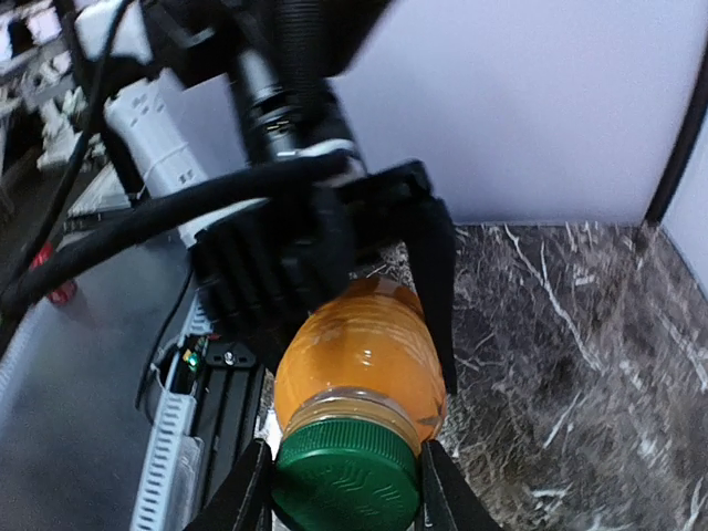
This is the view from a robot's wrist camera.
Let me know the depth of the surface at (594, 112). Measure in centimeters. Roughly is fine. -> 49cm.
depth from camera for the surface at (90, 273)
Measure in centimeters. Roughly is fine. -> 59cm.
The surface at (206, 384) is how far from the camera (centimeters)? Roughly is fine. -> 43cm.
Looking at this photo, would you say the surface at (552, 219) is nearer to the camera than the surface at (600, 424)? -> Nope.
Estimate the camera's range to the surface at (199, 499). Measure in centimeters. Roughly is fine. -> 33cm.
